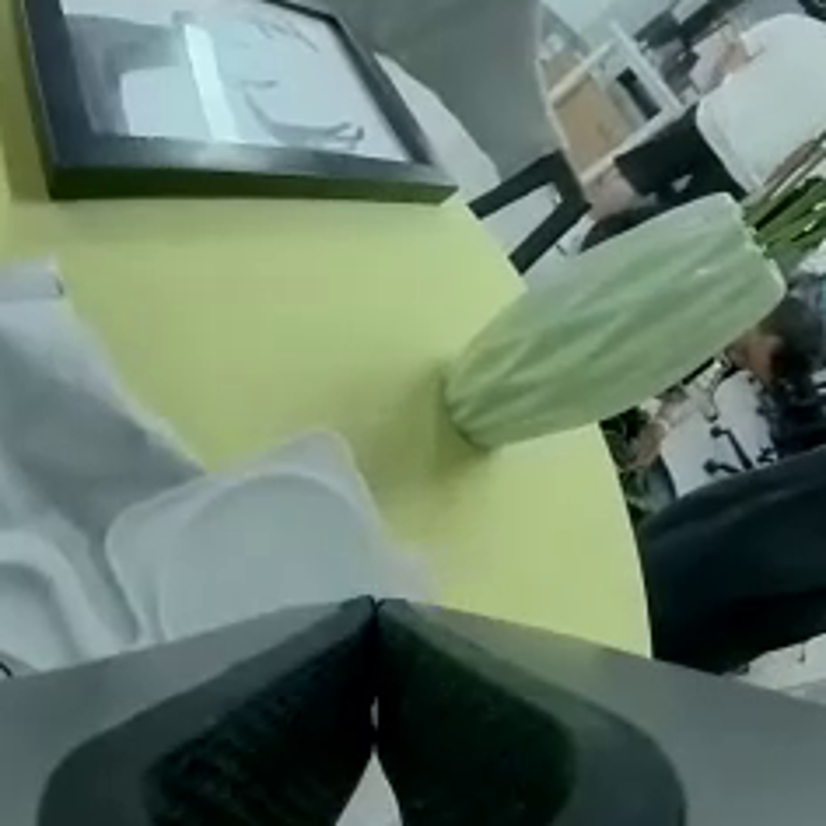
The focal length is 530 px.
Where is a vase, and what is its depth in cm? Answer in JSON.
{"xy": [610, 323], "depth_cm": 15.7}
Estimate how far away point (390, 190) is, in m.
0.253
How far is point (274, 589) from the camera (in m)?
0.141
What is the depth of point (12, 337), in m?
0.085
